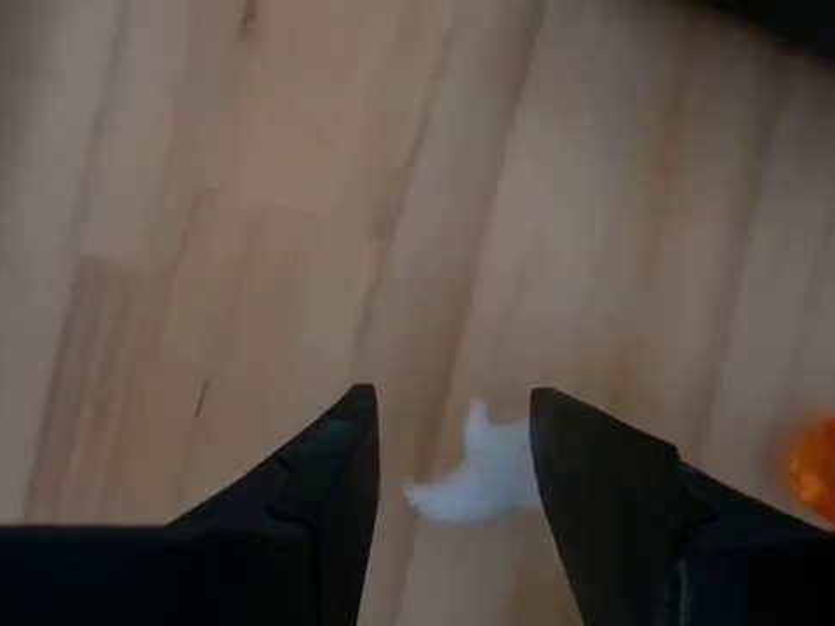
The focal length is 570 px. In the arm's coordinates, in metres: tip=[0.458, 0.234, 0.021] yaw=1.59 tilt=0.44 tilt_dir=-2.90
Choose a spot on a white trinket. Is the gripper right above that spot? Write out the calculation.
White trinket: at (470, 484)
Spot straight below the gripper: (471, 410)
Offset right in the picture ≈ 0.000 m
Offset up in the picture ≈ -0.016 m
Picture right, in the arm's axes = (cos(yaw), sin(yaw)) = (cos(1.59), sin(1.59)) = (-0.019, 1.000)
Picture up, in the arm's axes = (-sin(yaw), cos(yaw)) = (-1.000, -0.019)
Move = offset right × picture right + offset up × picture up = 0.000 × (-0.019, 1.000) + (-0.016) × (-1.000, -0.019) = (0.016, 0.000) m
New position = tip + move = (0.458, 0.234) + (0.016, 0.000) = (0.474, 0.234) m
Length of the move = √(0.016² + 0.000²) = 0.016 m
Lined up (within 0.02 m)? 0.016 < 0.02, so yes
